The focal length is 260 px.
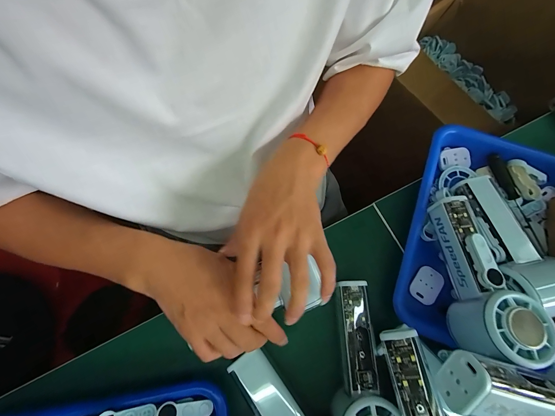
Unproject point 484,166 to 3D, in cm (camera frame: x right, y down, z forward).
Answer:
(26.1, -5.2, 32.4)

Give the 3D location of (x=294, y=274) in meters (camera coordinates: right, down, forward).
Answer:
(0.013, 0.054, 0.207)

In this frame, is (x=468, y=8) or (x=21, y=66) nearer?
(x=21, y=66)

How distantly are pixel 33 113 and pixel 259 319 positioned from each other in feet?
0.710

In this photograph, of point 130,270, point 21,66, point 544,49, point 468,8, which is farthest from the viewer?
point 468,8

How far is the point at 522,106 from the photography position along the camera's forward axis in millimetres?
666

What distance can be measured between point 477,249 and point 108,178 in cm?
33.9

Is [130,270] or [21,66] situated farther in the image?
[130,270]

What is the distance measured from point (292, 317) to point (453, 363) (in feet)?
0.403

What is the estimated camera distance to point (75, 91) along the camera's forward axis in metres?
0.166

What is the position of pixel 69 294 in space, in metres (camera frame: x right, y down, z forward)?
(-0.485, 0.202, 0.598)

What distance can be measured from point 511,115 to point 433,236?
0.697 metres

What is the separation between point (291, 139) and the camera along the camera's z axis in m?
0.251

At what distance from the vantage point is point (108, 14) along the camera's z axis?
0.145m

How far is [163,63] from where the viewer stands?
0.571 feet

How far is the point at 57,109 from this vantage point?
16.9 cm

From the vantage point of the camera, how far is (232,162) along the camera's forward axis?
0.276 m

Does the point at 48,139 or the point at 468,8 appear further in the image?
the point at 468,8

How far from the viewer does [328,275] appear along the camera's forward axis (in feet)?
0.714

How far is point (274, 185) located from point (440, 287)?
225 millimetres

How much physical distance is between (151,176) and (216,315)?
5.53 inches

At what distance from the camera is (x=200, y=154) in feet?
0.835

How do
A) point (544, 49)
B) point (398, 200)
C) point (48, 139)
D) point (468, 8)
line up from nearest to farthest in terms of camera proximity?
point (48, 139)
point (398, 200)
point (544, 49)
point (468, 8)
